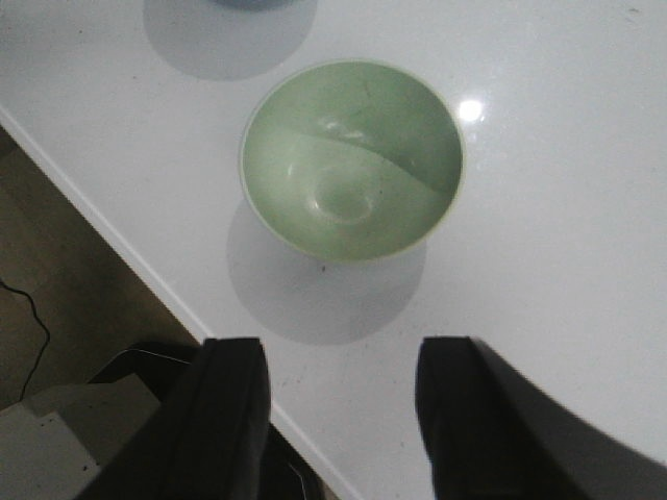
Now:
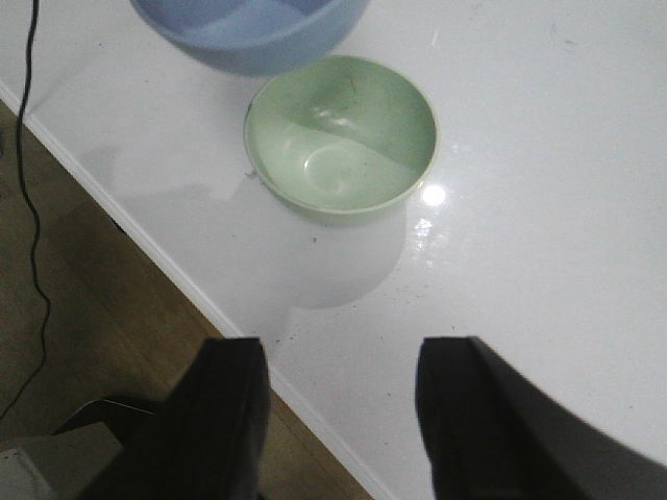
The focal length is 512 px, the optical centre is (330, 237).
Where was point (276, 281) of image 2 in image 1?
[282, 317]
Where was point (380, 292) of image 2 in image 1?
[394, 330]
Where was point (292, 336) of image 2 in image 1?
[298, 380]
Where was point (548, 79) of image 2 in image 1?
[603, 62]
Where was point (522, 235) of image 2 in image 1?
[558, 264]
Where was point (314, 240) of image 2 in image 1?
[322, 268]
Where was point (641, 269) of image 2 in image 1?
out of view
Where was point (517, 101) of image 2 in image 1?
[563, 92]
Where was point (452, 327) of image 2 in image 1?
hidden
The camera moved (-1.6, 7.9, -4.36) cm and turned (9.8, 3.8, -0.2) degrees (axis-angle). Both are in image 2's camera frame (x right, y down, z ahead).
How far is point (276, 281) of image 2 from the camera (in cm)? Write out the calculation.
Same point in image 1: (282, 317)
Lens distortion: small
With the camera's turn undone = (282, 317) rotated by (-9.8, -3.8, 0.2) degrees = (244, 411)
Disparity in y = 411 − 281 = 130 px
Pixels from centre = 411 − 237 = 174 px
Depth = (focal length × move down − pixels from centre × move ahead) ÷ disparity = (512 × 7.9 − 174 × (-4.36)) ÷ 130 = (4044.8 − (-758.64)) ÷ 130 = 4803.44 ÷ 130 = 36.9 cm
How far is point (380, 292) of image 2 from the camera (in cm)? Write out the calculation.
Same point in image 1: (394, 330)
Lens distortion: small
With the camera's turn undone = (394, 330) rotated by (-9.8, -3.8, 0.2) degrees = (361, 424)
Disparity in y = 424 − 292 = 132 px
Pixels from centre = 424 − 237 = 187 px
Depth = (focal length × move down − pixels from centre × move ahead) ÷ disparity = (512 × 7.9 − 187 × (-4.36)) ÷ 132 = (4044.8 − (-815.32)) ÷ 132 = 4860.12 ÷ 132 = 36.8 cm
